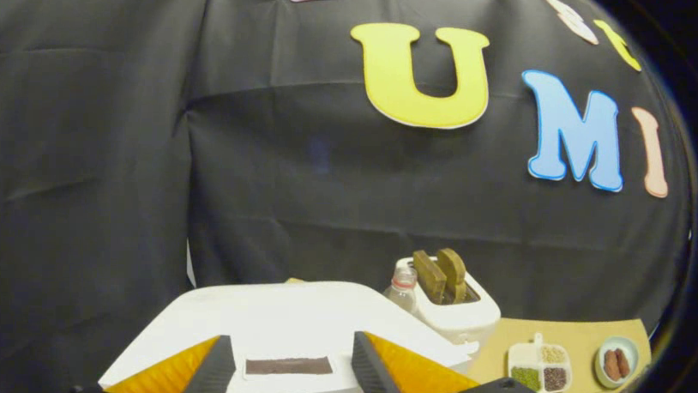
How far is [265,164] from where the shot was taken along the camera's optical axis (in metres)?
0.601

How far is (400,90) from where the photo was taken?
49.6cm

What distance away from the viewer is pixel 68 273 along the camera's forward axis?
33.5cm

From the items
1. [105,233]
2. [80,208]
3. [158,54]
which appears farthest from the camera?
[158,54]

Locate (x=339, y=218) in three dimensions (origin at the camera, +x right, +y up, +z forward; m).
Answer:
(-0.018, -0.052, 0.574)

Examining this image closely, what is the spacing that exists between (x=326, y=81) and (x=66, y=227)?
68.1cm

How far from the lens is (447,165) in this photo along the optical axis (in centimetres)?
49.8

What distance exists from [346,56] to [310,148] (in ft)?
0.813

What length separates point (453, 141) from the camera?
1.601 ft

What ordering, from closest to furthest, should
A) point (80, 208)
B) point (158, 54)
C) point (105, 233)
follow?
point (80, 208)
point (105, 233)
point (158, 54)

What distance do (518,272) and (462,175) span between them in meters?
0.264

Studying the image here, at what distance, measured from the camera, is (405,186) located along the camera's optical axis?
20.74 inches

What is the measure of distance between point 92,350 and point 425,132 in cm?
97.4

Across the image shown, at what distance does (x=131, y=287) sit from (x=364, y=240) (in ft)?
2.019

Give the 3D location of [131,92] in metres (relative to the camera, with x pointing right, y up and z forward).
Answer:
(-0.532, 0.333, 0.493)

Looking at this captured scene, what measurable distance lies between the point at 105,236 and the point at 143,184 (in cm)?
19.1

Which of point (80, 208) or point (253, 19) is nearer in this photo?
point (80, 208)

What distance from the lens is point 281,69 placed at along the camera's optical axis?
22.09 inches

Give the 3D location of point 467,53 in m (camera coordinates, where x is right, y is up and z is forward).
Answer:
(0.252, 0.319, 0.436)

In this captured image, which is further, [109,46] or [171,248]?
[171,248]

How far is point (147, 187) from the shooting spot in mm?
578

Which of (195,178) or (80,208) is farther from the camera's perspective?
(195,178)

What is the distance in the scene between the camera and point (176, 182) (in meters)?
0.671
